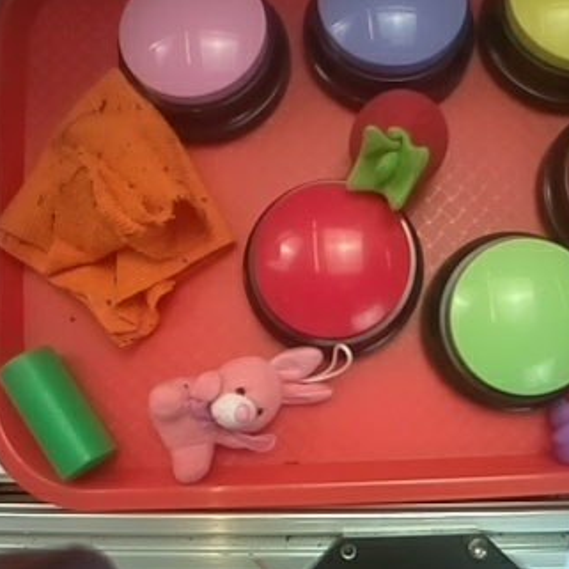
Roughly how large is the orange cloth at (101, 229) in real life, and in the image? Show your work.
Real span ≈ 9.0 cm
Edge pixels: (52, 284), (180, 144)
Span in pixels = √((180 - 52)² + (284 - 144)²) = 190 px
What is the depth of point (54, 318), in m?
0.281
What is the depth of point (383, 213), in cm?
25.8
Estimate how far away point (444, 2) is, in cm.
26.8
